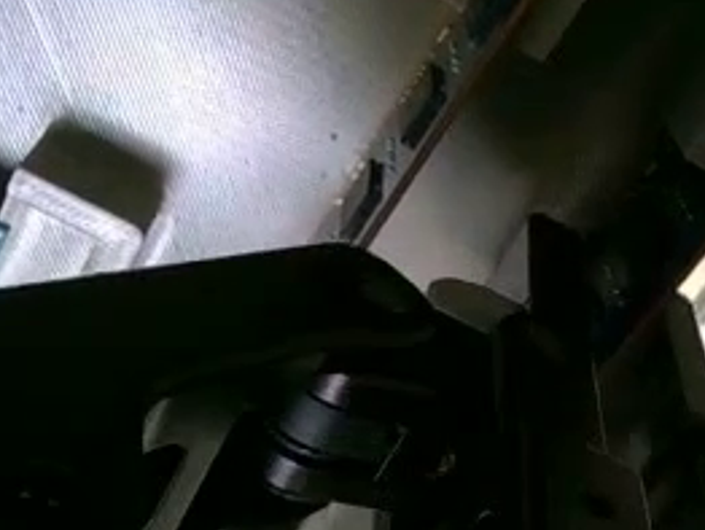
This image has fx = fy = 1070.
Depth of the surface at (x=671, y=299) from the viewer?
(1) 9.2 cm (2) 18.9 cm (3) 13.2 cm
(3) 13.2 cm
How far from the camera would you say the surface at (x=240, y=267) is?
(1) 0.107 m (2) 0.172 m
(1) 0.107 m
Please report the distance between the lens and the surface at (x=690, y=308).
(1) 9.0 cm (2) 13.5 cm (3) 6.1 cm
(2) 13.5 cm
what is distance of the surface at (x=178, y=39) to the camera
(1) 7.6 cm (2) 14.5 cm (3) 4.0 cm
(2) 14.5 cm
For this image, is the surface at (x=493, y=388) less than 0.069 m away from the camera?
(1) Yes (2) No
(2) No
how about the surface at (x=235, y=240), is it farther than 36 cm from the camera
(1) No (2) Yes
(1) No
